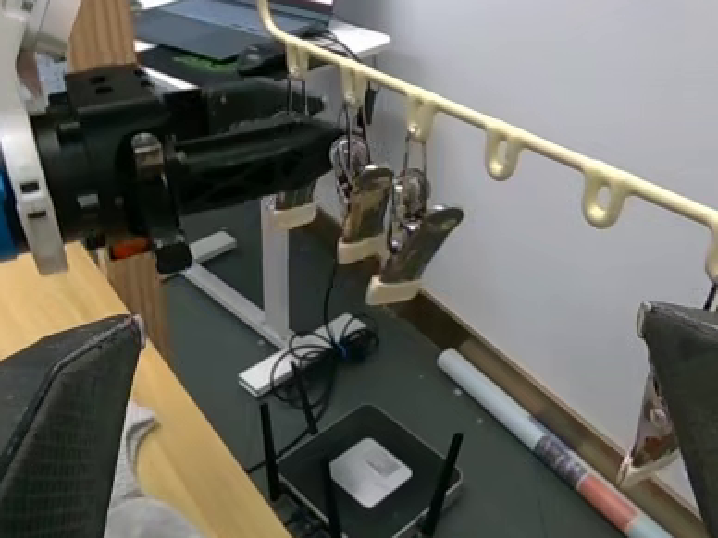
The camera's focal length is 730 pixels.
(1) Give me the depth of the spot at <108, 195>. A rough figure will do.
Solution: 25 centimeters
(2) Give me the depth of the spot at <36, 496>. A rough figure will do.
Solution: 7 centimeters
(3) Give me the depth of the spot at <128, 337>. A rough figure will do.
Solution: 10 centimeters
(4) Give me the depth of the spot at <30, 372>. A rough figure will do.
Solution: 8 centimeters
